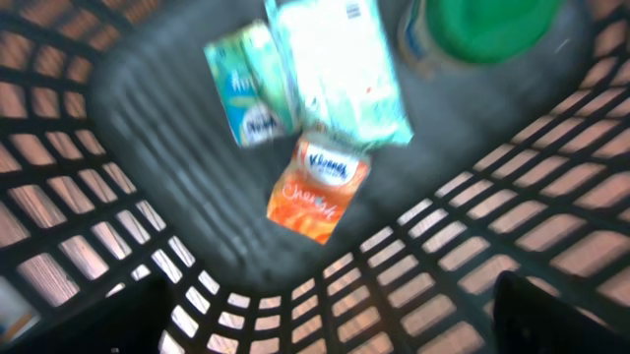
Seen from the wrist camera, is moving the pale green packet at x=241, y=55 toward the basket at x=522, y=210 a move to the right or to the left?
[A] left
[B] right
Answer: [B] right
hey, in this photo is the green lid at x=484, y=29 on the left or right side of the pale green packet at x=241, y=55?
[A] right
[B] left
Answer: [A] right
